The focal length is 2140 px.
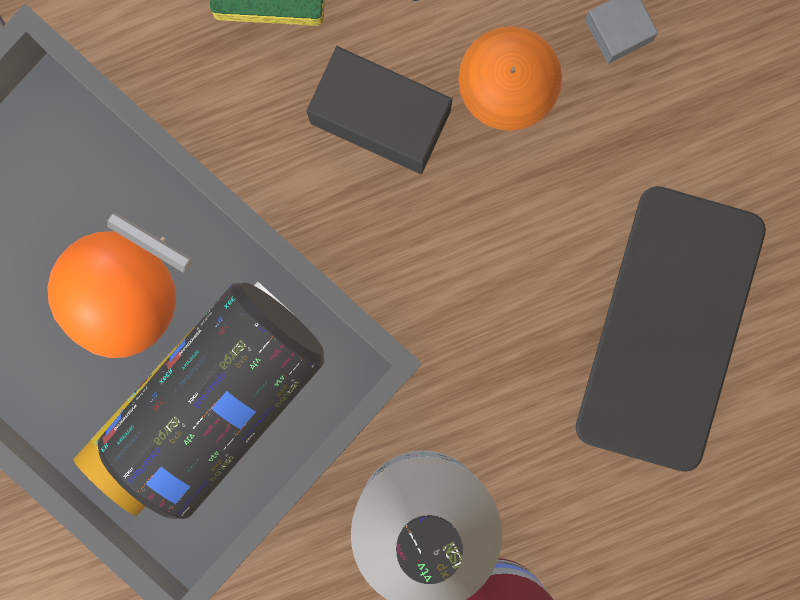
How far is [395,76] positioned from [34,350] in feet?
0.88

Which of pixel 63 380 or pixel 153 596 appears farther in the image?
pixel 63 380

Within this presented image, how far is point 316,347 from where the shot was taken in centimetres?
116.0

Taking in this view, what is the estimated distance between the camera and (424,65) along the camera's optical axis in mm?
1270

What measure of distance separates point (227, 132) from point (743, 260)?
31.4 cm

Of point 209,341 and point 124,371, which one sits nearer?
point 209,341

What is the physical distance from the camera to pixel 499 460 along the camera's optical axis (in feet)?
4.13

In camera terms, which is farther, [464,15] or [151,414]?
[464,15]

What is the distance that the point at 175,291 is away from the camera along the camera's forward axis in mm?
1227

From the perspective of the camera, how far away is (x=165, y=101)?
1269mm

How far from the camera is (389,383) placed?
3.892ft

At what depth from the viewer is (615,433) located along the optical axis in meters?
1.25

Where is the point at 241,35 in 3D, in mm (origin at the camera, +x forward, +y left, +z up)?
(1271, 94, 157)

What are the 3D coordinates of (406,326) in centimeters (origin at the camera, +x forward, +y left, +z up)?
(126.3, -0.4, -1.6)

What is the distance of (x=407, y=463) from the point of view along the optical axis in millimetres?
1071

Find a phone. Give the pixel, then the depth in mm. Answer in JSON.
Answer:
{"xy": [670, 328], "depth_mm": 1254}

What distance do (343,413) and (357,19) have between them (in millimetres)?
234

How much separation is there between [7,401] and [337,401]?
0.19 metres
